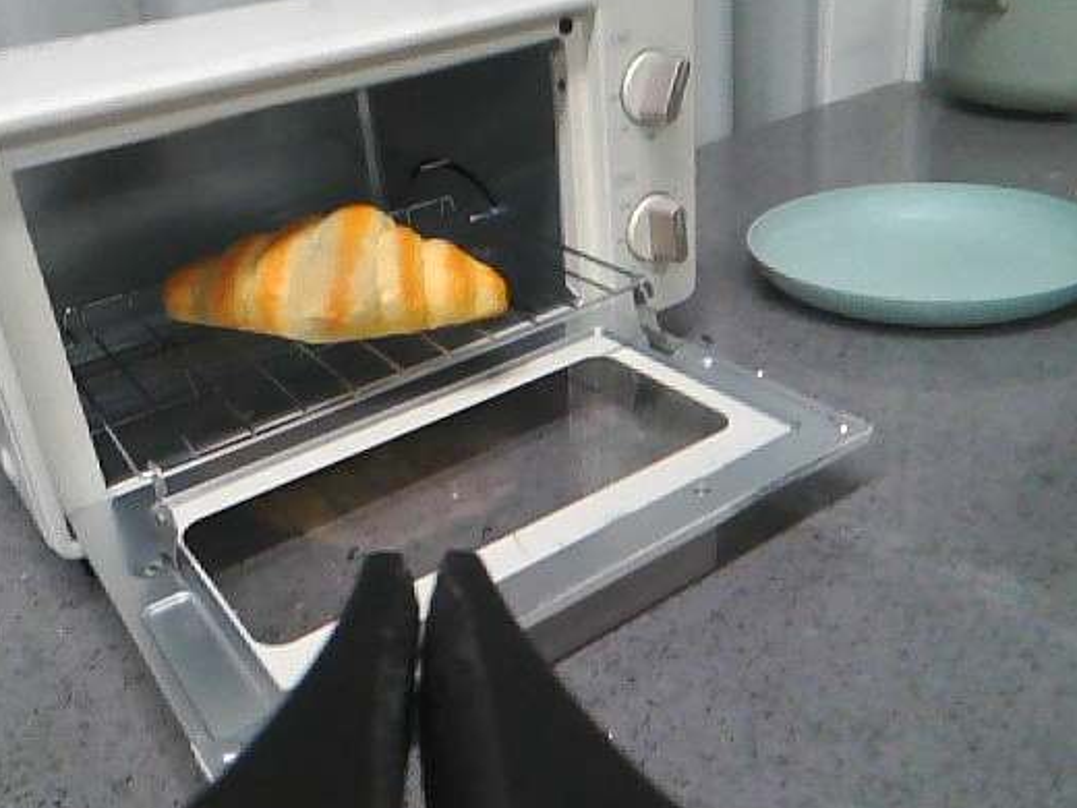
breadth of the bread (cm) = 5.5
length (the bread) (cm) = 14.3
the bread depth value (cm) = 42.4
